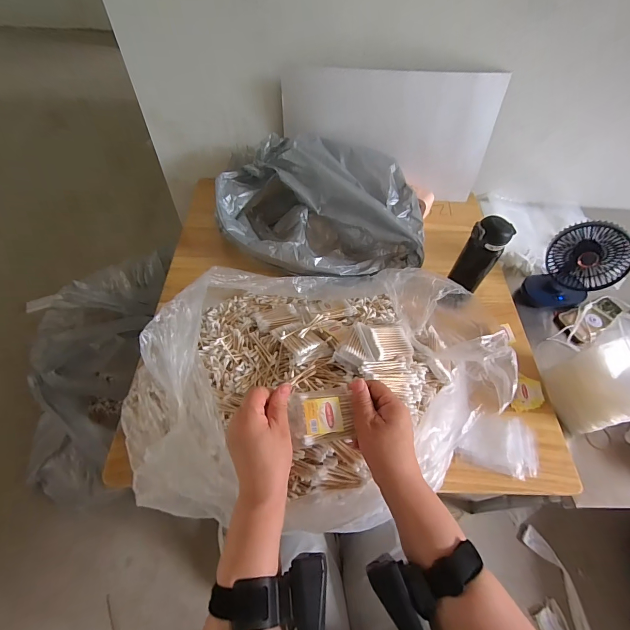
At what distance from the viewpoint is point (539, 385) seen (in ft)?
2.202

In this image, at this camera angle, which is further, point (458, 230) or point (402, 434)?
point (458, 230)

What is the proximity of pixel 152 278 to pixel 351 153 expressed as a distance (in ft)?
2.458

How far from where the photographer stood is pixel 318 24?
2.269 ft

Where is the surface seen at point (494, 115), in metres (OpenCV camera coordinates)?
(0.419, -0.468, 0.813)

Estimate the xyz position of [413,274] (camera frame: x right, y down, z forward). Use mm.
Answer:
(163, -68, 579)

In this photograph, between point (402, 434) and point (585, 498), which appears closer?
point (402, 434)

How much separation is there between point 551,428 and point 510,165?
770 mm

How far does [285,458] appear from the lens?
14.48 inches

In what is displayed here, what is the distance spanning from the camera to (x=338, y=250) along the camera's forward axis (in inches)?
30.88

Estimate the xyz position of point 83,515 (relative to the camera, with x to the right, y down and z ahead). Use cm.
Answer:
(-62.0, 53.6, 93.0)

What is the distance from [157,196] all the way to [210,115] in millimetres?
981

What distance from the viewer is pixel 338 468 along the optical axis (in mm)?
477

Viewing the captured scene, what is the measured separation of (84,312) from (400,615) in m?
1.166

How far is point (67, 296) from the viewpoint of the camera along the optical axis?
113.9cm

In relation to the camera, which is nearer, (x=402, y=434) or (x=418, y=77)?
(x=402, y=434)

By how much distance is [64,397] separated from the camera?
739mm

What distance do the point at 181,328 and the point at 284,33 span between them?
0.650 metres

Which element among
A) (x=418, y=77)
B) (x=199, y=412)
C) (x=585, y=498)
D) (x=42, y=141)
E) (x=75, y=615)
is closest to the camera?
(x=199, y=412)

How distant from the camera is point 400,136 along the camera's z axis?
0.844 meters

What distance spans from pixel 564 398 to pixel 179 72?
103.8 centimetres

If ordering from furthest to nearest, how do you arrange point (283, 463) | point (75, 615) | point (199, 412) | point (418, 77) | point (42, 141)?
point (42, 141) > point (75, 615) > point (418, 77) > point (199, 412) > point (283, 463)

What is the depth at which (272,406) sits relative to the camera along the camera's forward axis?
39.1 cm
